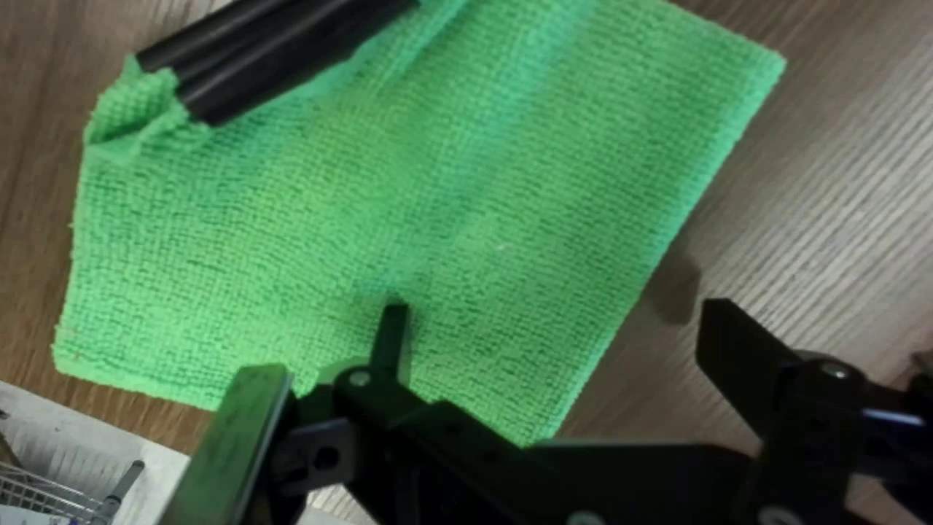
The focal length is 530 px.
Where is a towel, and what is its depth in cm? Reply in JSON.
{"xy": [438, 218], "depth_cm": 14.9}
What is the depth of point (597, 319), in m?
0.159
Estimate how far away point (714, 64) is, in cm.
13.2
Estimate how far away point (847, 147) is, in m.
0.144
